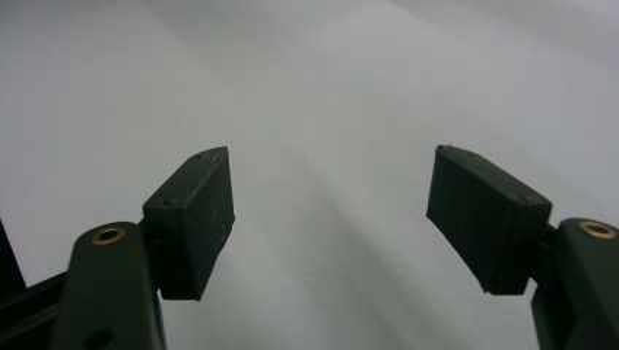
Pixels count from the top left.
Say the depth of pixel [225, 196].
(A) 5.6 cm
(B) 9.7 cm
B
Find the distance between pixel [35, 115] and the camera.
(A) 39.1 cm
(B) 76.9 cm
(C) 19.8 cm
C
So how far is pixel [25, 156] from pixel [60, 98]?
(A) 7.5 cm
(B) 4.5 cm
B
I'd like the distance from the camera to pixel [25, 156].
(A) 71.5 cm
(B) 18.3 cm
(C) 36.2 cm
B
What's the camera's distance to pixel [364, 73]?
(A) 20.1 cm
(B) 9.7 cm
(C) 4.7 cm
A
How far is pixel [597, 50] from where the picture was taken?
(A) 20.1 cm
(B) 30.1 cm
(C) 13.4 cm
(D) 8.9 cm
A
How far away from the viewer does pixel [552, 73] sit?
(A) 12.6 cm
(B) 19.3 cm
B
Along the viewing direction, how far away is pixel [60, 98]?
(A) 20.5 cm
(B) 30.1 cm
A
